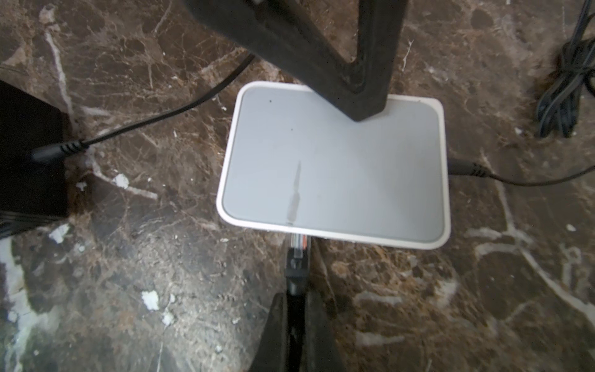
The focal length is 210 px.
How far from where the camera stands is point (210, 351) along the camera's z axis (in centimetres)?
9.9

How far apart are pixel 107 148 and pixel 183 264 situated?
3.21 inches

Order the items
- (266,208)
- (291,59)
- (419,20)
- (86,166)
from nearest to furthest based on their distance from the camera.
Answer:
(291,59), (266,208), (86,166), (419,20)

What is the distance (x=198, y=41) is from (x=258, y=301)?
0.518 feet

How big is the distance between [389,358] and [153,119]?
0.18 m

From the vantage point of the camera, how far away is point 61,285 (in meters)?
0.11

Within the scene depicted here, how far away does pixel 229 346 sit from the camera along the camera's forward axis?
0.326 feet

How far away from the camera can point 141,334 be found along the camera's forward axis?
0.332 feet

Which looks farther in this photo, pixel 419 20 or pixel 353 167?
pixel 419 20

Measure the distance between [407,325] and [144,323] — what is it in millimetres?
129

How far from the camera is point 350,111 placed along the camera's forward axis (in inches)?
3.73

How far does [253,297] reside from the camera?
0.10 metres

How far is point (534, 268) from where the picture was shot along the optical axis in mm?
107

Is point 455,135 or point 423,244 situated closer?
point 423,244

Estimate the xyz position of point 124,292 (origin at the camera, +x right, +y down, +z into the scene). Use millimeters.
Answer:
(-88, 51, 106)

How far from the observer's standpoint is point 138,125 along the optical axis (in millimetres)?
127

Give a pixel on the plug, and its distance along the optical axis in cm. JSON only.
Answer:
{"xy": [297, 257], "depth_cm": 9.5}

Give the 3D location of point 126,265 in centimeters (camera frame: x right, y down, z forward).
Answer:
(-8.9, 4.0, 10.8)
